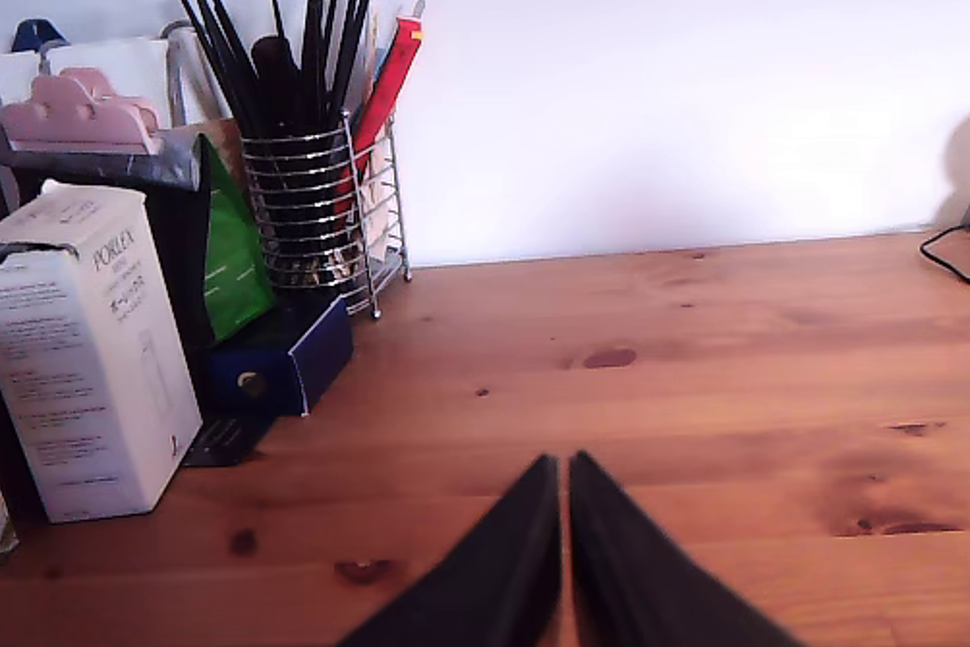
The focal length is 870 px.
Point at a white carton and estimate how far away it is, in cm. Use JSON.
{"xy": [87, 350], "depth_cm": 44.1}
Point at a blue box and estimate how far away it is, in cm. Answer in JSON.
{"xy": [279, 358], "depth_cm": 56.0}
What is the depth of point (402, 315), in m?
0.735
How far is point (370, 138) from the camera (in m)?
0.712
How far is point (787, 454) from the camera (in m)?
0.472
